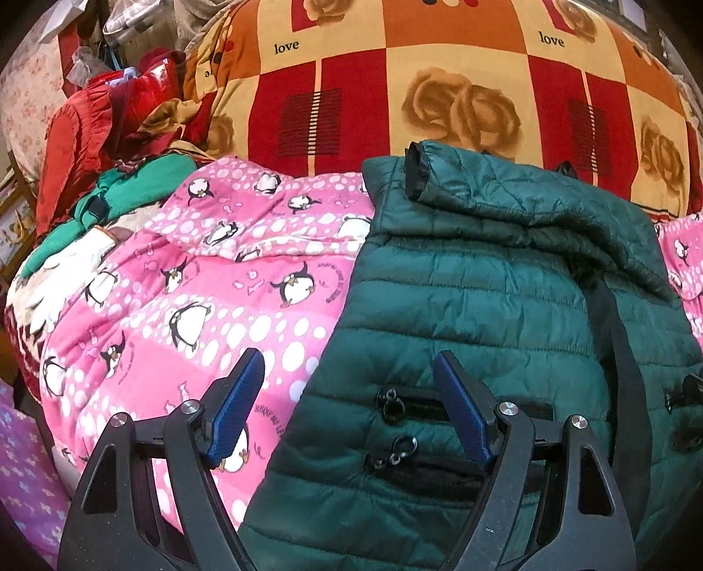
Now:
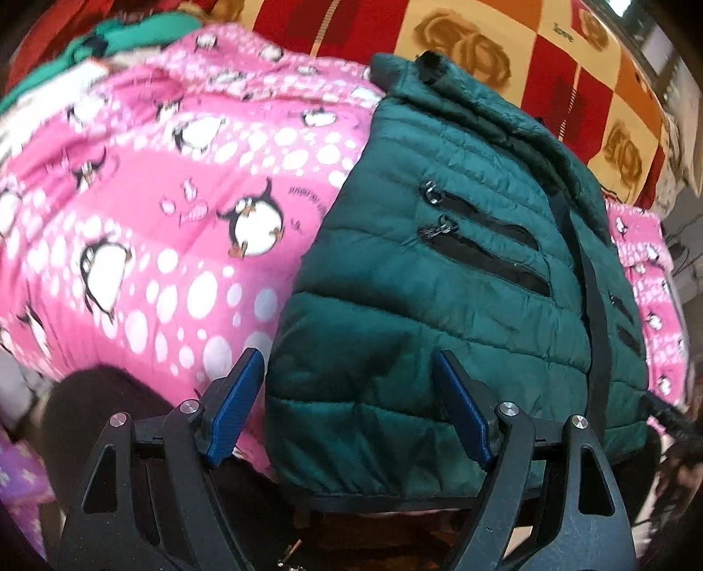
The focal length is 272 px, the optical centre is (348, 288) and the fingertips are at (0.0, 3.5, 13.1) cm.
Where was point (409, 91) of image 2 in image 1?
[390, 222]
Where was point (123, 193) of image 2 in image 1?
[139, 387]
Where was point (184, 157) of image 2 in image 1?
[180, 354]
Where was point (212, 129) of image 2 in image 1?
[199, 322]
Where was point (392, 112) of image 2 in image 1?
[370, 266]
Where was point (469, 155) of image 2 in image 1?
[467, 299]
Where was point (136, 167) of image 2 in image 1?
[146, 360]
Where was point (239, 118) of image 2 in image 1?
[224, 303]
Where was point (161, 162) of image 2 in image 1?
[163, 360]
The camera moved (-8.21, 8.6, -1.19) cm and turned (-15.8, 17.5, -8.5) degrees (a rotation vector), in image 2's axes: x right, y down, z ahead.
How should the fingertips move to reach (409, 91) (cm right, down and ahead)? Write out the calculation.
In image 1: (390, 222)
Lens distortion: too large to triangulate
Estimated depth ≈ 22.6 cm
Right of the camera ≈ 6.5 cm
Down from the camera ≈ -20.8 cm
From the fingertips = (right, down, depth) − fingertips = (6.5, -20.8, 22.6) − (0.0, 3.5, 13.1) = (6.5, -24.3, 9.5) cm
If I closed now, would that point be between the fingertips? no
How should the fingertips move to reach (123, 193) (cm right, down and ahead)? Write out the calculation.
In image 1: (139, 387)
Lens distortion: too large to triangulate
Estimated depth ≈ 14.1 cm
Right of the camera ≈ -16.7 cm
Down from the camera ≈ -7.1 cm
From the fingertips = (right, down, depth) − fingertips = (-16.7, -7.1, 14.1) − (0.0, 3.5, 13.1) = (-16.7, -10.6, 1.0) cm
If I closed now, would that point be between the fingertips? no
